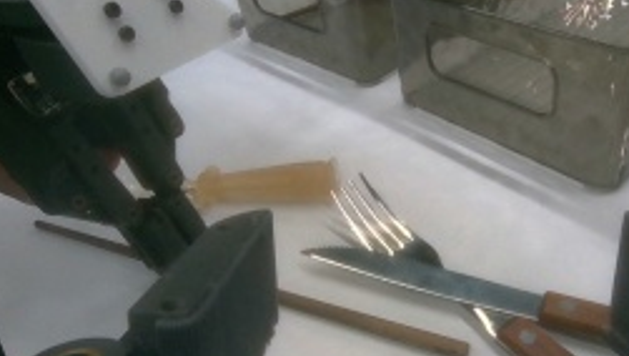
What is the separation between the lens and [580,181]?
0.849 feet

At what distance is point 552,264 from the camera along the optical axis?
0.734 feet

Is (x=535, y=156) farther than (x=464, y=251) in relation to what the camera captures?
Yes

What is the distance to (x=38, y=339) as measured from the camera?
0.26m

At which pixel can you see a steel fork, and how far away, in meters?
[372,216], 0.273 meters

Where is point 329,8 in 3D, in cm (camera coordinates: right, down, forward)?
(1.1, -10.8, 35.9)

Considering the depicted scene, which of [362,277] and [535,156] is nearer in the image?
[362,277]

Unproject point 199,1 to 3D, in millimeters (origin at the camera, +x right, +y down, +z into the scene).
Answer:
(-37, -58, 190)

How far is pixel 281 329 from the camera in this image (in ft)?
0.76

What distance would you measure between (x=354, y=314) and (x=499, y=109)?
0.440 feet

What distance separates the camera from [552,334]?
0.642 ft

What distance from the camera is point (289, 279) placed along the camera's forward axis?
0.25 meters

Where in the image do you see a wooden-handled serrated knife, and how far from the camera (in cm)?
(454,287), 21.8 cm

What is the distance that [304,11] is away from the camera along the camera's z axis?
38.3cm

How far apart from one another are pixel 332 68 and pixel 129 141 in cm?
19.2

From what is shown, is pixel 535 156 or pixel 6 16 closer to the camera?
pixel 6 16

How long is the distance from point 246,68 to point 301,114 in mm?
90

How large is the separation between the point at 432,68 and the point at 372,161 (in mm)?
63

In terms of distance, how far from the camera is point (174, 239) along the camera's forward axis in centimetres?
24.8
